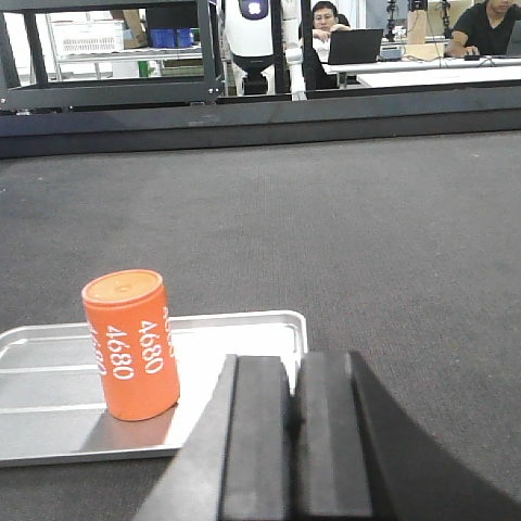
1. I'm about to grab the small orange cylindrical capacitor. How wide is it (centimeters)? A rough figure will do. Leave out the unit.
4
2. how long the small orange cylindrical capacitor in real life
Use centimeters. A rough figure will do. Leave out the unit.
9
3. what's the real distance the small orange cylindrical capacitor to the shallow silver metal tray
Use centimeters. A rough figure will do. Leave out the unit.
10
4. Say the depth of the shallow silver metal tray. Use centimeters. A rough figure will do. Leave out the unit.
34
